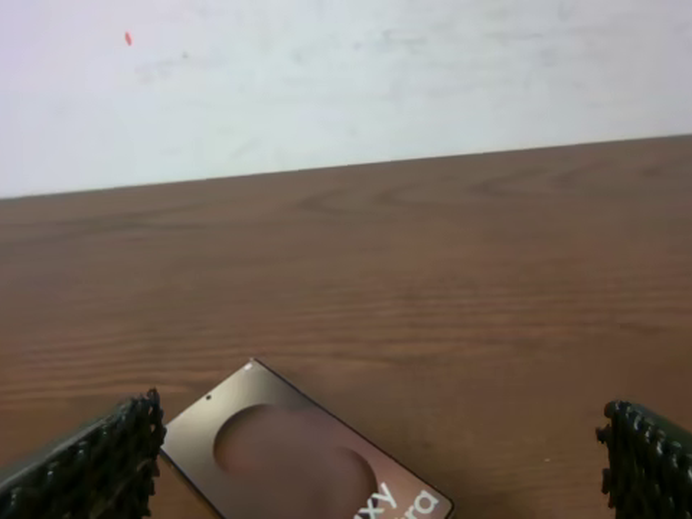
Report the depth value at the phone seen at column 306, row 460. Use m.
About 0.256m.

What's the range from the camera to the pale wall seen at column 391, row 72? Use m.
Estimated at 0.544m.

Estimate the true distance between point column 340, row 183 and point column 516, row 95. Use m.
Estimated: 0.246m.

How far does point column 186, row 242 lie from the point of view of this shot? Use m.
Roughly 0.481m from the viewpoint.

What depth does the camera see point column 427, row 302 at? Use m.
It's about 0.367m away.

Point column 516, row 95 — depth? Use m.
0.565m.

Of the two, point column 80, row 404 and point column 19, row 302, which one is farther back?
It's point column 19, row 302.

